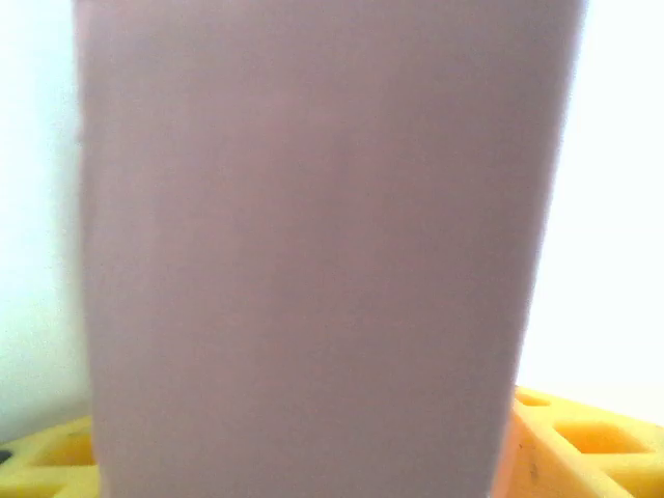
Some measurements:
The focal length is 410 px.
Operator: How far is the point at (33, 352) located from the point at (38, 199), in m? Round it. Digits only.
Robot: 0.03
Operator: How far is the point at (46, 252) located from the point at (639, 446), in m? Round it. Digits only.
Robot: 0.11
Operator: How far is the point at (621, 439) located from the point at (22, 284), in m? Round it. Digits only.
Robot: 0.11
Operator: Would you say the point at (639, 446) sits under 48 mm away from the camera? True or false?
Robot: false
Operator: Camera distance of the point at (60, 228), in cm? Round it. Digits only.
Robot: 7
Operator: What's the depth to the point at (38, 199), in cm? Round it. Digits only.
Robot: 7
